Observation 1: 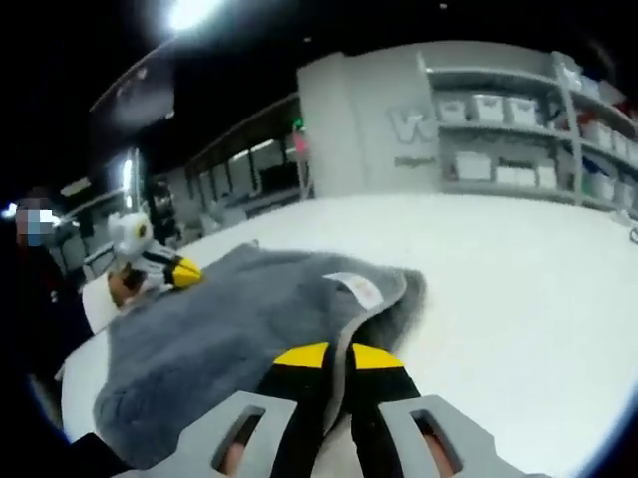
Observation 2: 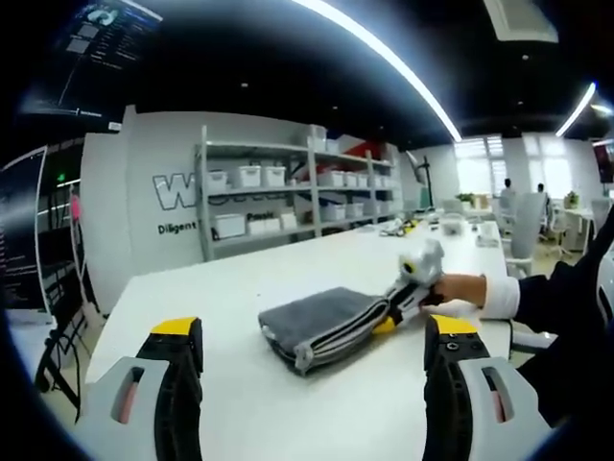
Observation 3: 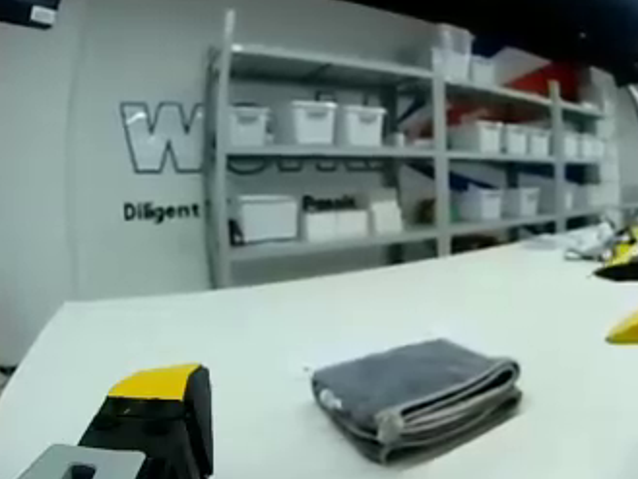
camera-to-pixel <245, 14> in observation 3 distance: 111.4 inches
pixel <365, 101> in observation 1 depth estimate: 83.7 inches
